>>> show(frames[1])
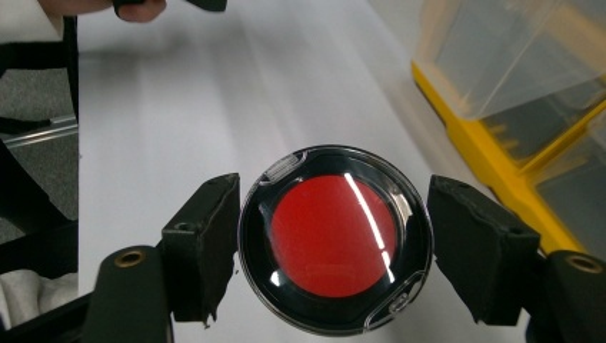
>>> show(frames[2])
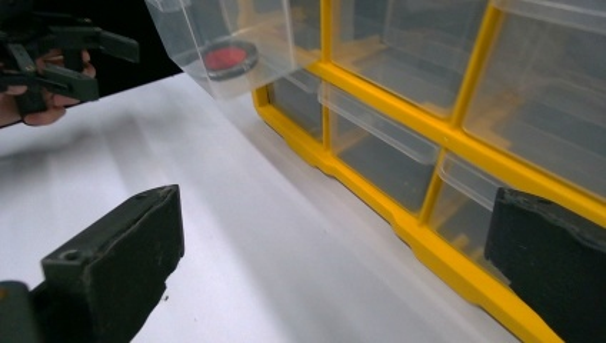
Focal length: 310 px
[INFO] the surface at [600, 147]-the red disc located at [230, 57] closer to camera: surface at [600, 147]
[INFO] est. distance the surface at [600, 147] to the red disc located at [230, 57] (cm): 20.5
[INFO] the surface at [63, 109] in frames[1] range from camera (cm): 110.2
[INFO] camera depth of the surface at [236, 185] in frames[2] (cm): 33.1
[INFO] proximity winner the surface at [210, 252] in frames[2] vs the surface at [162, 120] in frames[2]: surface at [210, 252] in frames[2]
